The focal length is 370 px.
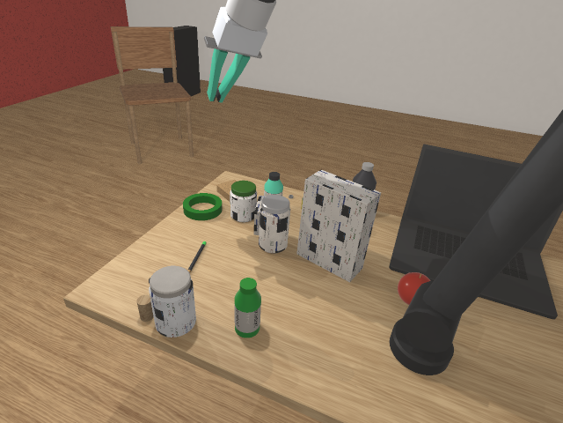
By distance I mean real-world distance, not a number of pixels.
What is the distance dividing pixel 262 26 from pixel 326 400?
61.4 centimetres

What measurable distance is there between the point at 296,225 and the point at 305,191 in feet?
0.731

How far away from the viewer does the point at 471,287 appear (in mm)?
554

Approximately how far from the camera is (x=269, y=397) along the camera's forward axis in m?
0.631

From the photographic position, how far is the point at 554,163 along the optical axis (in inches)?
16.82

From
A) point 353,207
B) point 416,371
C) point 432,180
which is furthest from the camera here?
point 432,180

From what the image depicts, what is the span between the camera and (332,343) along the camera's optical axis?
0.704 metres

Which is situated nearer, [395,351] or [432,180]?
[395,351]

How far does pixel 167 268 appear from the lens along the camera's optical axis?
676mm

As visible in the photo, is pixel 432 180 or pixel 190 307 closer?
pixel 190 307

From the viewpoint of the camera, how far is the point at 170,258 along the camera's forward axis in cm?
87.4

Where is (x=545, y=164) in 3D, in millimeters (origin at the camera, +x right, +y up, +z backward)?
(311, 55, -435)

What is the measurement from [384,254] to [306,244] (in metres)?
0.214

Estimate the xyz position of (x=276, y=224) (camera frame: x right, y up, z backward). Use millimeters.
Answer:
(-11, -30, -859)

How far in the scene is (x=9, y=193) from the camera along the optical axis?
225.9 cm

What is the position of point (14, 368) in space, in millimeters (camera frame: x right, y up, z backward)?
(-953, -560, -1317)

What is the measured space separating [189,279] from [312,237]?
0.317 metres

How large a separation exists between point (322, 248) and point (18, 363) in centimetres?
124.2

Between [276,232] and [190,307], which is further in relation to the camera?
[276,232]

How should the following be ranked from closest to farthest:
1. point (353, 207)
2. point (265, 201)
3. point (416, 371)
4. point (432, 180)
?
point (416, 371), point (353, 207), point (265, 201), point (432, 180)

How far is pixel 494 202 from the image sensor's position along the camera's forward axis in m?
0.507

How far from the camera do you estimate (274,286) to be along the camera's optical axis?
818mm

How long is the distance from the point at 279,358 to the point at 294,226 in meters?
0.418
